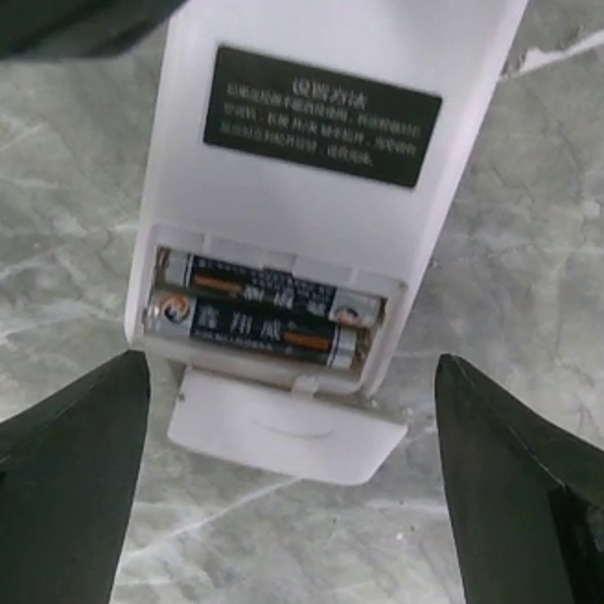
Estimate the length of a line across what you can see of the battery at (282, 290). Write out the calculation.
True span ≈ 4.3 cm
Edge pixels: (159, 263), (380, 313)
Span in pixels = √((380 - 159)² + (313 - 263)²) = 227 px
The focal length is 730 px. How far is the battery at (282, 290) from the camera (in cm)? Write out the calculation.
Depth = focal length · true span / span in pixels = 730 · 4.3 / 227 = 13.8 cm
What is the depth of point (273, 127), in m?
0.120
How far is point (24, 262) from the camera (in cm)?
15.4
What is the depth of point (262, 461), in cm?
16.9
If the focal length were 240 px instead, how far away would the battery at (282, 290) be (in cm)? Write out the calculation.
Depth = focal length · true span / span in pixels = 240 · 4.3 / 227 = 4.5 cm
